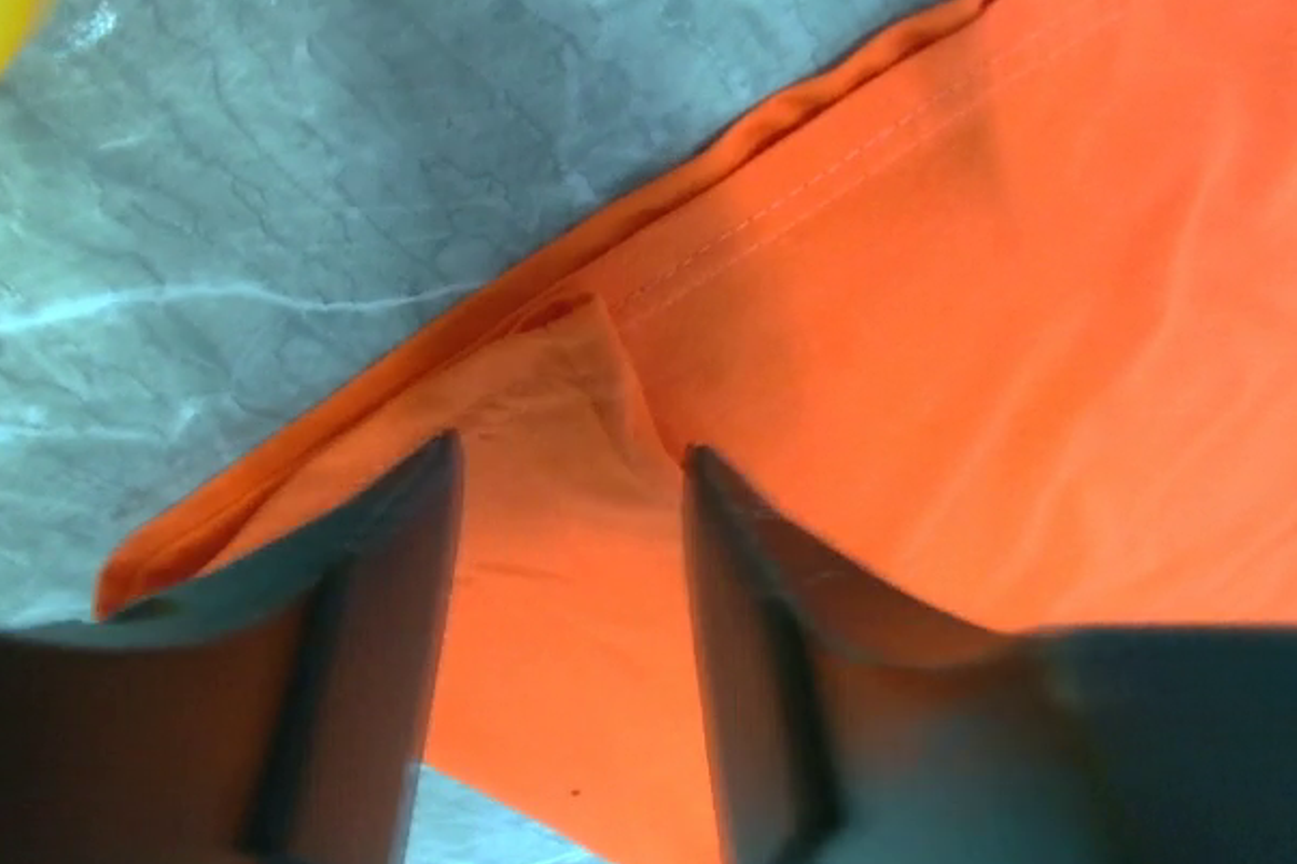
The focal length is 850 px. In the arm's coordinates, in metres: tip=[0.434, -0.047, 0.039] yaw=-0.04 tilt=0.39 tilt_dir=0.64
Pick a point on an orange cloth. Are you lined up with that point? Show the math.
Orange cloth: at (968, 294)
Going straight down, the gripper lands at: (542, 386)
Gap right in the image ≈ 0.097 m
Gap up in the image ≈ 0.004 m
Image right, in the arm's axes = (cos(yaw), sin(yaw)) = (cos(-0.04), sin(-0.04)) = (0.999, -0.040)
Image up, in the arm's axes = (-sin(yaw), cos(yaw)) = (0.040, 0.999)
Move = gap right × image right + gap up × image up = 0.097 × (0.999, -0.040) + 0.004 × (0.040, 0.999) = (0.097, 0.000) m
Goal = tip + move = (0.434, -0.047) + (0.097, 0.000) = (0.531, -0.047) m
Length of the move = √(0.097² + 0.000²) = 0.097 m
Lined up (within 0.02 m)? 0.097 ≥ 0.02, so no
